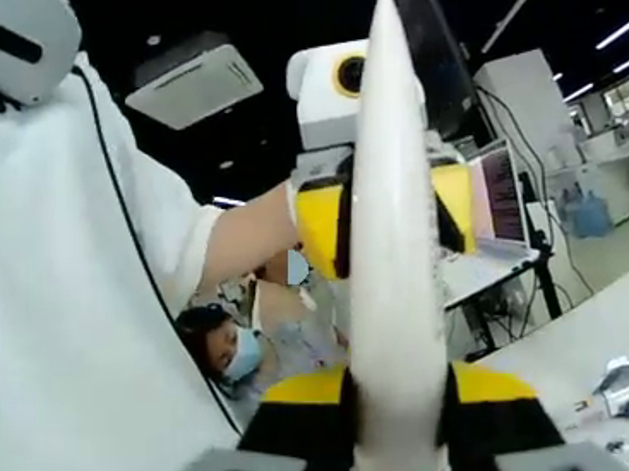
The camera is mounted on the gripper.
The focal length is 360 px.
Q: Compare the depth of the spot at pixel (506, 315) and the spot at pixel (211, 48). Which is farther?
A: The spot at pixel (211, 48) is farther.
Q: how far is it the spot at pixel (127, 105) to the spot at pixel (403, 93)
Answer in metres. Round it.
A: Approximately 3.0 meters.
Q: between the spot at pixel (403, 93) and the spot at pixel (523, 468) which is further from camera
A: I think the spot at pixel (403, 93).
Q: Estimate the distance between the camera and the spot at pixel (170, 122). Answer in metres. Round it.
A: 3.1 meters, roughly.
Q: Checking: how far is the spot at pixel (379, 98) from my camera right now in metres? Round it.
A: 0.1 meters.
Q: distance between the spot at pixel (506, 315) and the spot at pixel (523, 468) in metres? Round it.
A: About 2.2 meters.
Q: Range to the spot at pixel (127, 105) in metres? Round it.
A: Approximately 2.5 meters.
